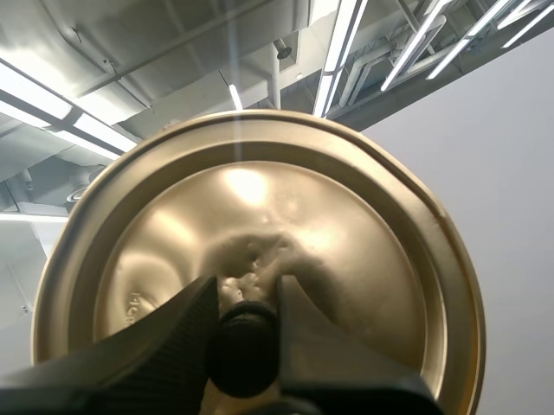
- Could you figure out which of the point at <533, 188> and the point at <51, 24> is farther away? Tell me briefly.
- I'd go with the point at <51, 24>.
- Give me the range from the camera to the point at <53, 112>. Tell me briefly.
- Maybe 423 millimeters.
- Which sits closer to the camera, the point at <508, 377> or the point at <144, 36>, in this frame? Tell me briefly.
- It's the point at <508, 377>.
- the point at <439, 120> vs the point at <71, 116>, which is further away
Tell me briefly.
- Farther: the point at <71, 116>
